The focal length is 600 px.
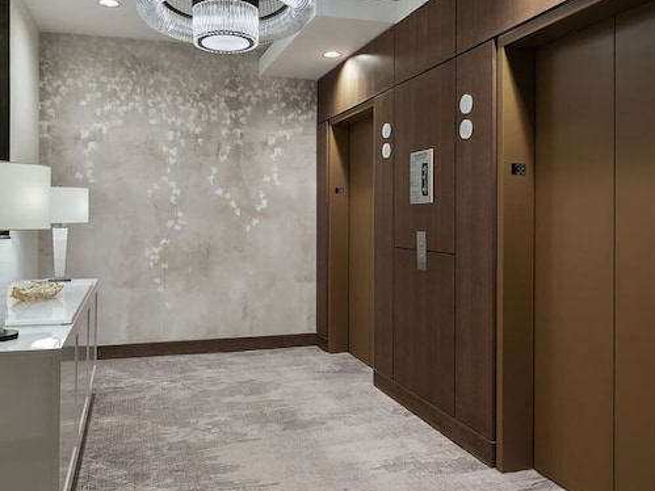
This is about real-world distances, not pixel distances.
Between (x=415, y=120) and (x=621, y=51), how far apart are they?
60.5 inches

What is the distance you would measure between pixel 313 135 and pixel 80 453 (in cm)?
379

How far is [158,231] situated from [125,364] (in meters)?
1.23

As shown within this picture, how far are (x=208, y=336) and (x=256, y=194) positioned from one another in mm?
1454

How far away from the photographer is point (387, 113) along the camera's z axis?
4.42m

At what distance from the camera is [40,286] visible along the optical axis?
3343mm

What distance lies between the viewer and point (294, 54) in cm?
506

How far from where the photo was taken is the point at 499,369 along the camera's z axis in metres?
3.15

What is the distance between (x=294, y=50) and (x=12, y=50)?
6.87 feet

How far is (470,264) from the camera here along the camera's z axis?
11.0 ft

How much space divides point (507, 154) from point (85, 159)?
385cm

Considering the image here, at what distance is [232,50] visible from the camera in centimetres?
367

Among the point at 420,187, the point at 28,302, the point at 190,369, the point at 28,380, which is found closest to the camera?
the point at 28,380

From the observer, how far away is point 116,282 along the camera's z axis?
217 inches

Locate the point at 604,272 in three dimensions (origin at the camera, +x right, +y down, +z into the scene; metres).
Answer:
(1.24, 0.12, 2.73)

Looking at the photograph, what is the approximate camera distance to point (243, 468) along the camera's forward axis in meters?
3.18

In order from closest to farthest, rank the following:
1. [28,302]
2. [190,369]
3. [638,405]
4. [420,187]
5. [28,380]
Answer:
[28,380] < [638,405] < [28,302] < [420,187] < [190,369]

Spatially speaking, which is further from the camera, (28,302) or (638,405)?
(28,302)

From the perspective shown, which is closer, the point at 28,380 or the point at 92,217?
the point at 28,380

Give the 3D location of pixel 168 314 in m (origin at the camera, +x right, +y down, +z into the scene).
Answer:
(-1.50, 0.65, 5.68)

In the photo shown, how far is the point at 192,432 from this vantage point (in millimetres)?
3683

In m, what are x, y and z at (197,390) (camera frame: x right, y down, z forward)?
(-0.98, 1.10, 4.58)

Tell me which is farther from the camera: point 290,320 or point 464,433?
point 290,320
